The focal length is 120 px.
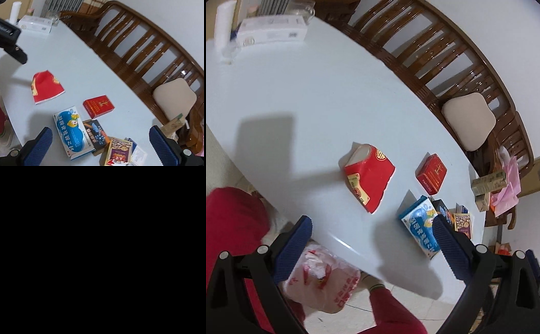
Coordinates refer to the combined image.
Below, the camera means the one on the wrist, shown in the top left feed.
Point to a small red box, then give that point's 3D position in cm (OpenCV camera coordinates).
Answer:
(99, 105), at (-0.8, 6.8, 35.3)

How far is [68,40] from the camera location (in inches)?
23.58

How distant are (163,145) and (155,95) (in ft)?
3.631

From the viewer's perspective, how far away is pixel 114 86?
511 mm

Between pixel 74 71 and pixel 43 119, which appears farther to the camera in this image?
pixel 74 71

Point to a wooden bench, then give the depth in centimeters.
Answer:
(150, 47), 124.0 centimeters

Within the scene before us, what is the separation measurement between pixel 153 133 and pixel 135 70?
4.294ft

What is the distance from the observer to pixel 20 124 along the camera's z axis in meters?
0.220

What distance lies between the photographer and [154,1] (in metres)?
1.119

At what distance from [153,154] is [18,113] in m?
0.435

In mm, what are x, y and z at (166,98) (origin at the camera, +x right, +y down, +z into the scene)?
(598, 129, 1001)

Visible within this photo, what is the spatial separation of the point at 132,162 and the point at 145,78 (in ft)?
3.944

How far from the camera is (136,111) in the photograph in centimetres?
46.0

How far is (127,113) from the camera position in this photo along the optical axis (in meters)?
0.425

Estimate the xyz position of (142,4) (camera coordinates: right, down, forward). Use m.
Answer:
(0.502, -0.995, 1.212)

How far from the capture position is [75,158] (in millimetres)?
230

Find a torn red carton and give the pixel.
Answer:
[47,86]

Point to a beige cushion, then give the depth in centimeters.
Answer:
(174, 100), 96.6 centimeters

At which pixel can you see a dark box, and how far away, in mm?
(97,135), 273 mm

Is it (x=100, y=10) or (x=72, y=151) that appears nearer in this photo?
(x=72, y=151)

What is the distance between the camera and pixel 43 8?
1.066 meters

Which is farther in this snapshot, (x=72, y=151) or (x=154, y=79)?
(x=154, y=79)
